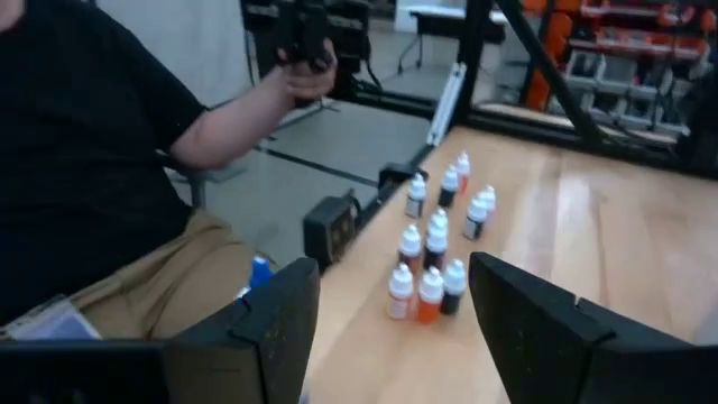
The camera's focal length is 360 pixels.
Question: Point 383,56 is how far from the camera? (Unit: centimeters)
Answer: 390

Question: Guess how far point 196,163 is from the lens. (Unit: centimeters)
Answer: 71

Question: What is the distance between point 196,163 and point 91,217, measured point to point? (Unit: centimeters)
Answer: 26

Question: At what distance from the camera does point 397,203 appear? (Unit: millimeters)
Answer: 434

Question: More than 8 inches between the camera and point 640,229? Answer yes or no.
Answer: yes

